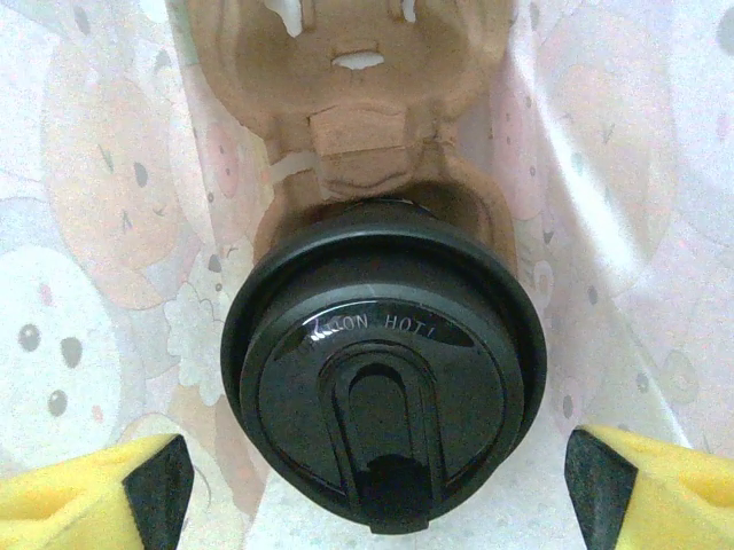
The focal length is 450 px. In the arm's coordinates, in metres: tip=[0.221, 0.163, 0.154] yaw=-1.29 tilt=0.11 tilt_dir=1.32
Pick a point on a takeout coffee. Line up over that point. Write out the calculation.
Takeout coffee: pixel (384, 401)
Where the gripper would land: (383, 405)
Offset right in the picture ≈ 0.000 m
Offset up in the picture ≈ 0.001 m
Picture right, in the arm's axes = (cos(yaw), sin(yaw)) = (cos(-1.29), sin(-1.29)) = (0.277, -0.961)
Picture up, in the arm's axes = (-sin(yaw), cos(yaw)) = (0.961, 0.277)
Move = offset right × picture right + offset up × picture up = 0.000 × (0.277, -0.961) + 0.001 × (0.961, 0.277) = (0.001, 0.000) m
New position = tip + move = (0.221, 0.163) + (0.001, 0.000) = (0.222, 0.163) m
Distance to move = √(0.001² + 0.000²) = 0.001 m
Lined up to begin with (within 0.02 m)? 0.001 < 0.02, so yes
